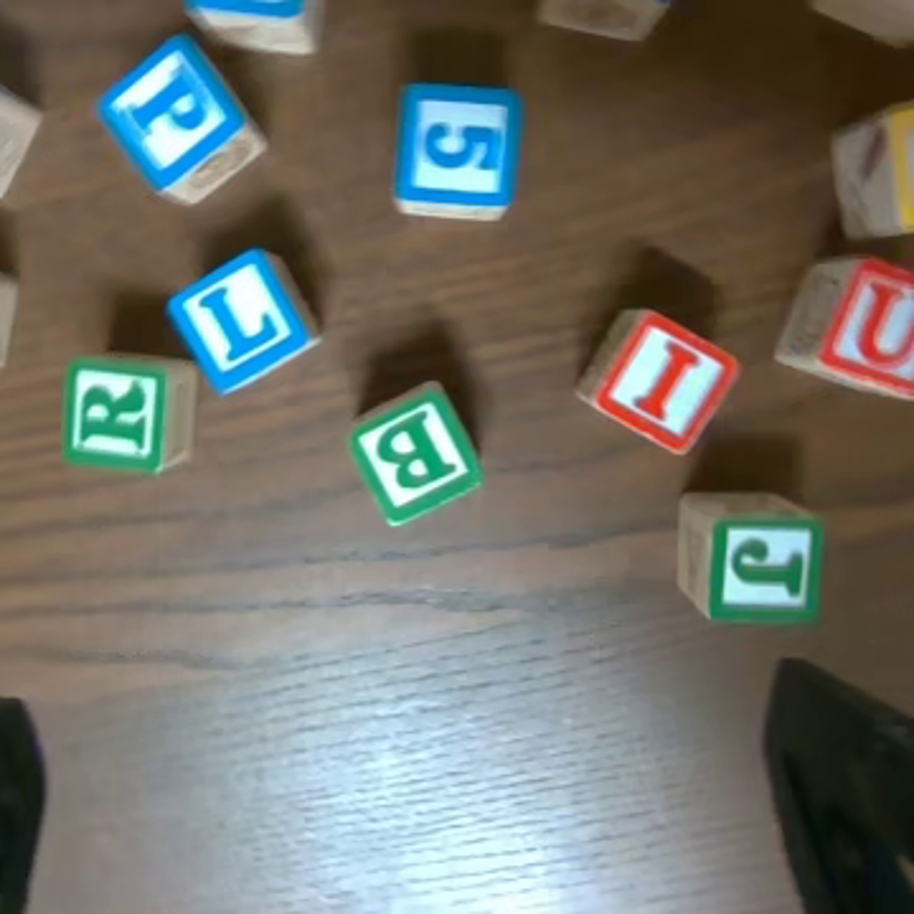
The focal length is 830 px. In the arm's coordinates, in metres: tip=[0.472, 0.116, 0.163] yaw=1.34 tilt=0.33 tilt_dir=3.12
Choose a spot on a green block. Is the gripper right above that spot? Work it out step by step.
Green block: at (412, 440)
Where the gripper would land: (414, 524)
Gap right in the image ≈ 0.000 m
Gap up in the image ≈ 0.024 m
Image right, in the arm's axes = (cos(yaw), sin(yaw)) = (cos(1.34), sin(1.34)) = (0.229, 0.973)
Image up, in the arm's axes = (-sin(yaw), cos(yaw)) = (-0.973, 0.229)
Move = gap right × image right + gap up × image up = 0.000 × (0.229, 0.973) + 0.024 × (-0.973, 0.229) = (-0.023, 0.005) m
Target = tip + move = (0.472, 0.116) + (-0.023, 0.005) = (0.449, 0.121) m
Distance to move = √((-0.023)² + 0.005²) = 0.024 m
Lined up (within 0.02 m)? 0.024 ≥ 0.02, so no
